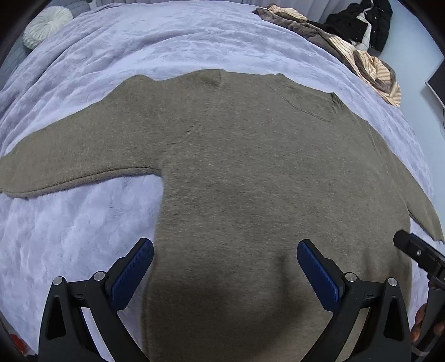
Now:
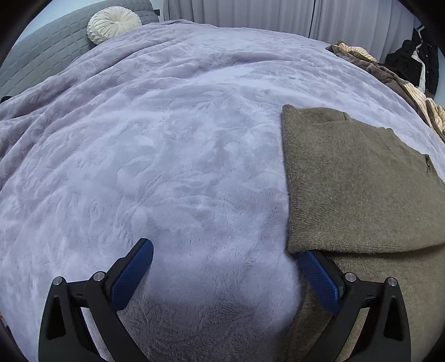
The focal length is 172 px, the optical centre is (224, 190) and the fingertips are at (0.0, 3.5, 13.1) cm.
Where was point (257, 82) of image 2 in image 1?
[153, 61]
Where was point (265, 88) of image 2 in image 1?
[154, 67]
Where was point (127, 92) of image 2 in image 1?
[59, 94]
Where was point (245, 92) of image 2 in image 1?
[137, 75]
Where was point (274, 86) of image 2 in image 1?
[165, 61]
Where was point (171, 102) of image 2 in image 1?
[88, 96]
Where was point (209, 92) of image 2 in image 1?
[112, 82]
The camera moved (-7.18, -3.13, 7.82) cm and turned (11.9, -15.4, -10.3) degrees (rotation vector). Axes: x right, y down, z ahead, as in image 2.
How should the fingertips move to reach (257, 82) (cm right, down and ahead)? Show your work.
In image 1: (153, 61)
Lens distortion: too large to triangulate
Estimated depth ~ 21.8 cm
Right of the camera ~ 5.0 cm
Down from the camera ~ -16.2 cm
Offset = (right, down, depth) - fingertips = (5.0, -16.2, 21.8) - (0.0, 3.5, 13.1) = (5.0, -19.7, 8.7) cm
Would closing now pinch that exact spot? no
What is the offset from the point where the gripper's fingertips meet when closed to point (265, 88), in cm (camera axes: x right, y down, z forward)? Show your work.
In image 1: (154, 67)
Lens distortion: too large to triangulate
Estimated depth ~ 20.0 cm
Right of the camera ~ 5.6 cm
Down from the camera ~ -13.7 cm
Offset = (right, down, depth) - fingertips = (5.6, -13.7, 20.0) - (0.0, 3.5, 13.1) = (5.6, -17.2, 6.9) cm
Would closing now pinch that exact spot? no
